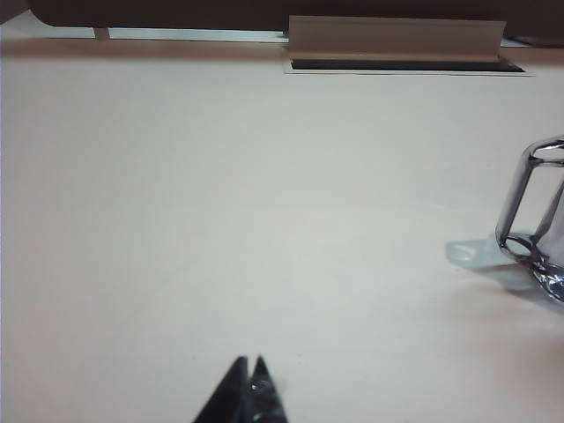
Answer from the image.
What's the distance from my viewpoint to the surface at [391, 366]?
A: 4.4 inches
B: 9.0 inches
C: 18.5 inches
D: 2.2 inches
B: 9.0 inches
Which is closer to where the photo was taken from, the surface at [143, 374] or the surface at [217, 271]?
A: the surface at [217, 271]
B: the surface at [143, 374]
B: the surface at [143, 374]
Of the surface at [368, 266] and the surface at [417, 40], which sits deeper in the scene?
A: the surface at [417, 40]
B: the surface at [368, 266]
A: the surface at [417, 40]
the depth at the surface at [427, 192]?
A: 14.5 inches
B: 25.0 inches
A: 14.5 inches
